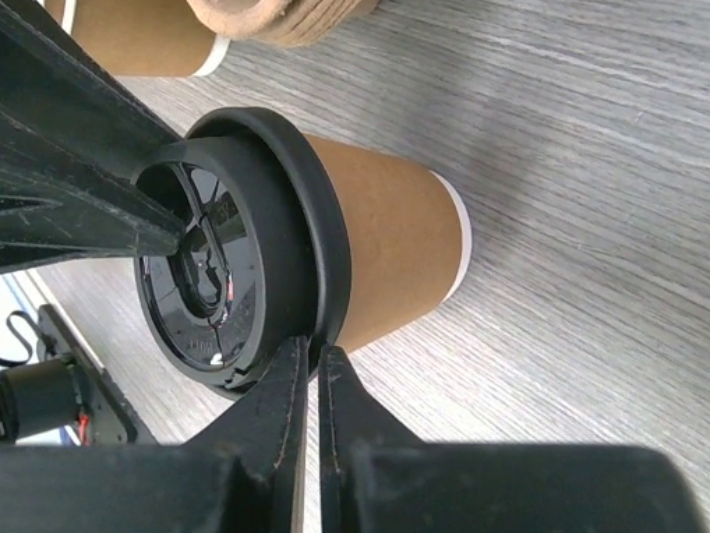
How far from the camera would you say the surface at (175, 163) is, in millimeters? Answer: The depth is 151 mm.
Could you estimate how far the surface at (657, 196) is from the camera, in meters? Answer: Roughly 0.171 m from the viewpoint.
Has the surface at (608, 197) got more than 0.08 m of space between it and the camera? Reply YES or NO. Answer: YES
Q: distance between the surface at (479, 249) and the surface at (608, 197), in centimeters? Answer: roughly 4.9 cm
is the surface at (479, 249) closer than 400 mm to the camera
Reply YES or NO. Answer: YES
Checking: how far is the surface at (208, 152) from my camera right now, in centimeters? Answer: 14.1 cm, roughly.
